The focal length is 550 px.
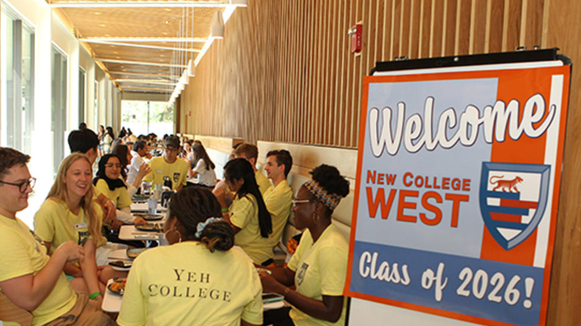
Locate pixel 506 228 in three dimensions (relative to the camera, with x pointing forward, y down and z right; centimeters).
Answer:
(184, 22, 72)

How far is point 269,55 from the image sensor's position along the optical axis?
8.29 meters

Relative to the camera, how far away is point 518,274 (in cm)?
183

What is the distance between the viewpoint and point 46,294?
2403 mm

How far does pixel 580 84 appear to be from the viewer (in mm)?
2073

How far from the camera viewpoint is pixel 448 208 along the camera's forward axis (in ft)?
6.38

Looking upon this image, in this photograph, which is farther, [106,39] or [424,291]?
[106,39]

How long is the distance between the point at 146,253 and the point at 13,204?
826 mm

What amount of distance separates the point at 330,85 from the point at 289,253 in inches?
80.3

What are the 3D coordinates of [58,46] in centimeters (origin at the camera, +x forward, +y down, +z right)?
(1655, -344, -686)

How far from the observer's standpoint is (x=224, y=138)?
11.6 metres

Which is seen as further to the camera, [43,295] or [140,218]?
[140,218]

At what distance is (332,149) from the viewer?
4435 millimetres

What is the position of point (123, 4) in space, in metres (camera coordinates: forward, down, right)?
(12.69, -3.59, -3.78)

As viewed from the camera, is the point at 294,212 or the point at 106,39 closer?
the point at 294,212

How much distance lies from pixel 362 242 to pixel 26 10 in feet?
40.7

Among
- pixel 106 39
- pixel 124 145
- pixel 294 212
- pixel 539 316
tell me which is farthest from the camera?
pixel 106 39

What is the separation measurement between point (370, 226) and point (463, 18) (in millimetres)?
1457

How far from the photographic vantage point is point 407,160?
6.73 ft

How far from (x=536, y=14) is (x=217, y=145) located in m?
11.1

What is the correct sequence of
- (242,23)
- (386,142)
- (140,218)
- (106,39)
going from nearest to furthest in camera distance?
1. (386,142)
2. (140,218)
3. (242,23)
4. (106,39)

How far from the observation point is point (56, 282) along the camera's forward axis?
8.13 ft

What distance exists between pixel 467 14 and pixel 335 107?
2.21 metres
